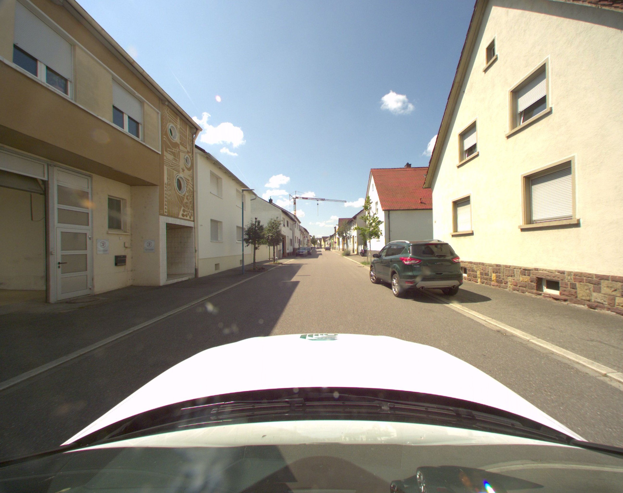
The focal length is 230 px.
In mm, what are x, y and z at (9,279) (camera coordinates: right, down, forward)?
(-10394, 1144, 7900)

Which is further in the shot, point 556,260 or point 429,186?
point 429,186

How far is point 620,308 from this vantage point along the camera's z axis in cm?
446

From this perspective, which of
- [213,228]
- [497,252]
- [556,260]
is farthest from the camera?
[213,228]

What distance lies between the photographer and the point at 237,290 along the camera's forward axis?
8.77 m

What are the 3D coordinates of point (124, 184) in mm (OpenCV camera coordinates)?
(-7366, -2278, 8960)

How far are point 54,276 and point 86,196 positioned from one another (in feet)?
8.77

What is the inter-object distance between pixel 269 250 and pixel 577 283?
83.7 ft

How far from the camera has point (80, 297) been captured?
23.5 ft

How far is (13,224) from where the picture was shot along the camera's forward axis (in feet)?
25.9

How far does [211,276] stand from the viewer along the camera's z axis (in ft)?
40.6

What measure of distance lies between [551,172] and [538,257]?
2.15 metres

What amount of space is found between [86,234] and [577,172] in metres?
13.4

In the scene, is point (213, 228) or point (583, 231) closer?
point (583, 231)

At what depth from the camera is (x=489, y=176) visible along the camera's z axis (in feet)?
26.0

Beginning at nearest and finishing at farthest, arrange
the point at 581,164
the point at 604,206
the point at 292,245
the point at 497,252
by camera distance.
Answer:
the point at 604,206 < the point at 581,164 < the point at 497,252 < the point at 292,245

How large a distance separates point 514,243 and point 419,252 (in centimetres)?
308

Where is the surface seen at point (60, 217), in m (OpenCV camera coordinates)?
(-7.37, -0.80, 6.72)

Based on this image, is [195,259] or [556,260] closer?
[556,260]

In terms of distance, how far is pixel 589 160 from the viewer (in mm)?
4956

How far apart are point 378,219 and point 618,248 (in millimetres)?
19515

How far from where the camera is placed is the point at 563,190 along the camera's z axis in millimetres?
5671

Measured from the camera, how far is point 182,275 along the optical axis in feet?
35.6
